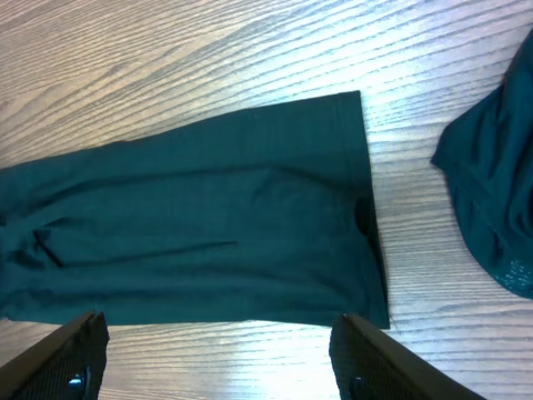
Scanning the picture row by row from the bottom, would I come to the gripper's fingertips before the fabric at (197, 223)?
yes
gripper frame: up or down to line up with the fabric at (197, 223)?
down
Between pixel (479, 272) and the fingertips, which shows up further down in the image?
the fingertips
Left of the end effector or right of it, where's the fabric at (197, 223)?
left
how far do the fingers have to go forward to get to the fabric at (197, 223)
about 27.3 centimetres
